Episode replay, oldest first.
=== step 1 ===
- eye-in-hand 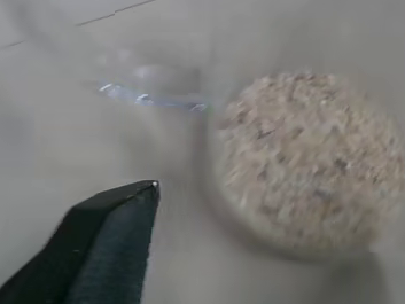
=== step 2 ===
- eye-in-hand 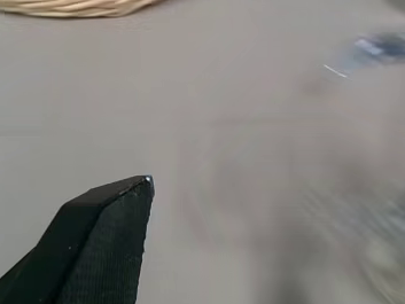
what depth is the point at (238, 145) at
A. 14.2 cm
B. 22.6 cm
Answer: B.
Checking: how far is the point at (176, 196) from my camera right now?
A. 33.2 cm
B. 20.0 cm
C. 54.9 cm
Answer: B.
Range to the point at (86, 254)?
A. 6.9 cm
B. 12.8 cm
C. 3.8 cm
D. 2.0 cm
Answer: A.
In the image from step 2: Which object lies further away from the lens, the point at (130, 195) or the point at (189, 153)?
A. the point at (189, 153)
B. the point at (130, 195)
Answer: A.
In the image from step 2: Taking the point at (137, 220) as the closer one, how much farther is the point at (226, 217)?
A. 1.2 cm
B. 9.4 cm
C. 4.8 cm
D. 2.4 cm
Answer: B.
